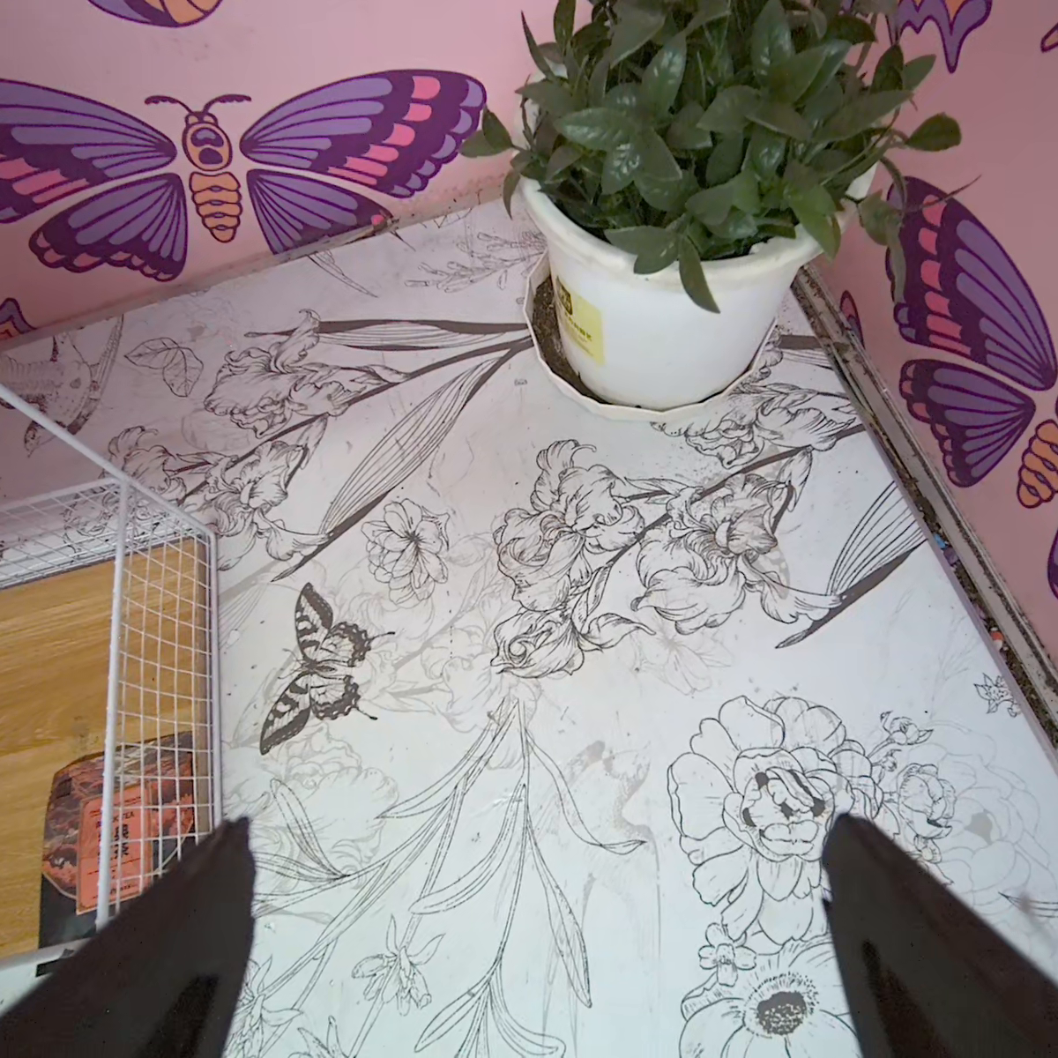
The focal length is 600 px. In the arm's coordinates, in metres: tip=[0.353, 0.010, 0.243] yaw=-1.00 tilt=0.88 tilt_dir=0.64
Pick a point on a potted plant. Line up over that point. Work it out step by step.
Potted plant: pixel (660, 323)
Spot straight below the gripper: (581, 820)
Offset right in the picture ~ 0.045 m
Offset up in the picture ~ 0.210 m
Picture right, in the arm's axes = (cos(yaw), sin(yaw)) = (cos(-1.00), sin(-1.00)) = (0.540, -0.841)
Picture up, in the arm's axes = (-sin(yaw), cos(yaw)) = (0.841, 0.540)
Move = offset right * picture right + offset up * picture up = 0.045 * (0.540, -0.841) + 0.210 * (0.841, 0.540) = (0.201, 0.076) m
Goal = tip + move = (0.353, 0.010) + (0.201, 0.076) = (0.554, 0.086) m
Distance to move = sqrt(0.201**2 + 0.076**2) = 0.215 m
Already lined up (within 0.02 m)? 0.215 >= 0.02, so no
